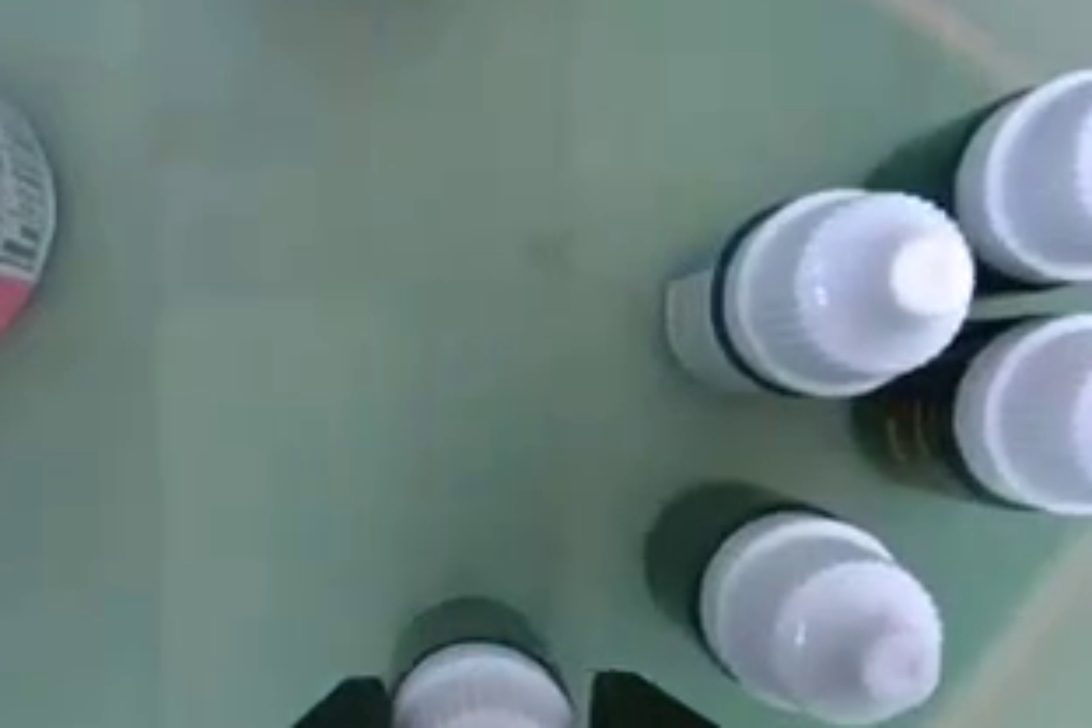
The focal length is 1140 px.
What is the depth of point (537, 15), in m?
0.125
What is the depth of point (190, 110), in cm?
12.8
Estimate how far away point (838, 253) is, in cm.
8.8
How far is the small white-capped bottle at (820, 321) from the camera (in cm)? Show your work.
Real size ≈ 1.6 cm
Edge pixels: (820, 194), (820, 393)
Apparent size = 393 - 194 = 199 px
Distance from the camera = focal length · real size / apparent size = 1140 · 1.6 / 199 = 9.2 cm
